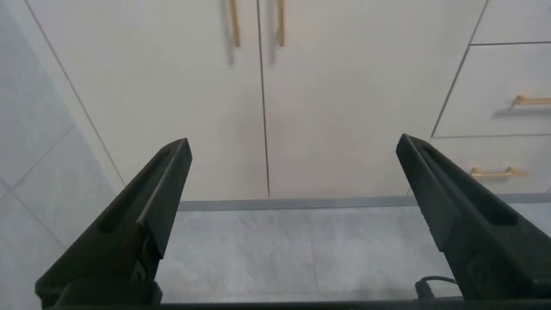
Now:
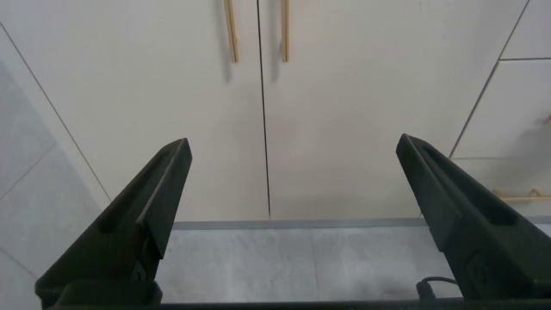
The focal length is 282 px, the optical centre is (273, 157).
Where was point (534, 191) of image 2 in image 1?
[509, 169]
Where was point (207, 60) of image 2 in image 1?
[212, 46]
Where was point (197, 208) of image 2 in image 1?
[201, 189]
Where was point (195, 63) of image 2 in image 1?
[202, 48]
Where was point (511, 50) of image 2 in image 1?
[480, 35]
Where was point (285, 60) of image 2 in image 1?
[281, 44]
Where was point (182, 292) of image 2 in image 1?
[189, 265]
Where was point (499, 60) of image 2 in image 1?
[470, 45]
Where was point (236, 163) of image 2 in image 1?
[238, 142]
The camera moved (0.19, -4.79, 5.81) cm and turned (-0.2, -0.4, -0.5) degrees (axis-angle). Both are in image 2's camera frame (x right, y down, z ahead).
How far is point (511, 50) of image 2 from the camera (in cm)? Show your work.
Match in image 1: (480, 35)
Lens distortion: small
With the camera's turn undone = (480, 35) rotated by (0.2, 0.4, 0.5) degrees = (484, 35)
Shift in x = 484 − 511 = -27 px
Pixels from centre = 484 − 273 = 211 px
Depth = (focal length × move right − pixels from centre × move ahead) / shift = (282 × 0.19 − 211 × 5.81) / (-27) = (53.58 − 1225.91) / (-27) = -1172.33 / (-27) = 43.4 cm
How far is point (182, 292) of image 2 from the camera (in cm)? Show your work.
Match in image 1: (189, 265)
Lens distortion: small
With the camera's turn undone = (189, 265) rotated by (0.2, 0.4, 0.5) degrees = (190, 263)
Shift in y = 263 − 292 = -29 px
Pixels from centre = 263 − 157 = 106 px
Depth = (focal length × move down − pixels from centre × move ahead) / shift = (282 × (-4.79) − 106 × 5.81) / (-29) = (-1350.78 − 615.86) / (-29) = -1966.64 / (-29) = 67.8 cm
